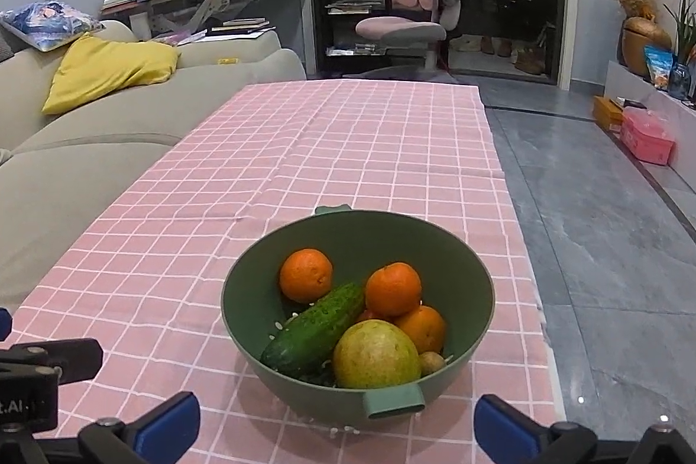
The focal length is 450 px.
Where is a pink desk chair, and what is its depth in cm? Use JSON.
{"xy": [416, 6], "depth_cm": 200.3}
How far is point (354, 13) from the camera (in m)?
2.367
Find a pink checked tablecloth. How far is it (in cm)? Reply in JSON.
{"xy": [345, 153], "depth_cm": 67.7}
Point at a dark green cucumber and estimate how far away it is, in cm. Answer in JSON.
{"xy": [316, 331], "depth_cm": 30.5}
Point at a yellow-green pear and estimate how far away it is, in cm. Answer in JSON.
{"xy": [375, 355], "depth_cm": 28.6}
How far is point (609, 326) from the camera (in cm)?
90.0
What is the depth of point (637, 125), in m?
1.574
